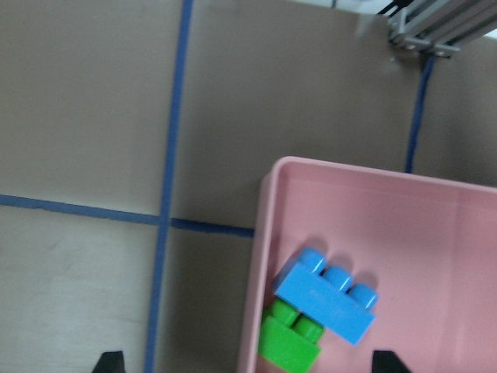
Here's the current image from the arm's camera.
Judging by the picture, is the blue block located at (323, 298) right of the gripper or left of it? Answer: Right
Which direction should the gripper move sideways to line up with the green block located at (282, 346)? Answer: Right
